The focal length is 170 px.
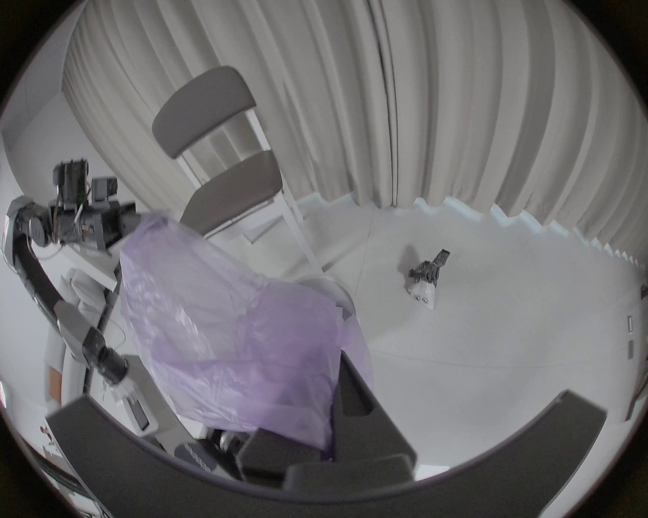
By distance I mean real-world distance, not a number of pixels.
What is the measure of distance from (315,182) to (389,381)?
0.999 m

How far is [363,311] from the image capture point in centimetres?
61.7

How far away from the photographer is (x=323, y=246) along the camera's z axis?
833 mm

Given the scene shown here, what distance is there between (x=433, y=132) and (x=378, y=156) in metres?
0.241

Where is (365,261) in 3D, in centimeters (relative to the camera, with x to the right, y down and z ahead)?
(18.0, 0.8, 72.7)

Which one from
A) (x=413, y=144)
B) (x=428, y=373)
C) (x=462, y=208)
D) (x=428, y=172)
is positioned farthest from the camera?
(x=462, y=208)

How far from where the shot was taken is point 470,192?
0.633 metres

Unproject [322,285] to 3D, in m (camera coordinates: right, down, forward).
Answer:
(-0.002, 0.074, 0.482)

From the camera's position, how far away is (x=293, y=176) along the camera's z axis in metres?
0.945

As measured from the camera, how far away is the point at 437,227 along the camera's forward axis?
714 millimetres

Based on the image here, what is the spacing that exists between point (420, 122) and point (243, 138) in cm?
84.8

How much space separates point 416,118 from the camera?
460 millimetres

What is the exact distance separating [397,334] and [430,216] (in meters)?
0.579

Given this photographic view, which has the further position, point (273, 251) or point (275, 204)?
point (273, 251)

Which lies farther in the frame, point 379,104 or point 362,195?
point 362,195

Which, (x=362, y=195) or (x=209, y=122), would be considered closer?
(x=209, y=122)

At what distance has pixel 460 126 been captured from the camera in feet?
1.409

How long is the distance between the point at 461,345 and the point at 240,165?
100.6cm

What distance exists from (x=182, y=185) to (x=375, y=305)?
6.328 feet

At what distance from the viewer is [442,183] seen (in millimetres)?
638

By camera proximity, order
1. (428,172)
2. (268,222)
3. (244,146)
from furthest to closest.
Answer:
(268,222) → (244,146) → (428,172)

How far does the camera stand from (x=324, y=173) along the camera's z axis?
831 millimetres

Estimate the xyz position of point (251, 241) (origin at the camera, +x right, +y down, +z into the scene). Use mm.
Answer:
(-425, -103, 999)
